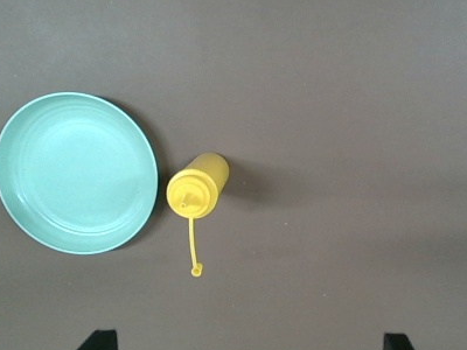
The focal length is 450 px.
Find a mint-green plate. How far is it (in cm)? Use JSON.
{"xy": [75, 165], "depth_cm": 55.7}
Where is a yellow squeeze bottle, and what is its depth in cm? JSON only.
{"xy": [194, 188], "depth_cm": 40.9}
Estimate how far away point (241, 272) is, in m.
0.59
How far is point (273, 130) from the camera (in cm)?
54.6
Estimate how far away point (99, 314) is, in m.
0.61
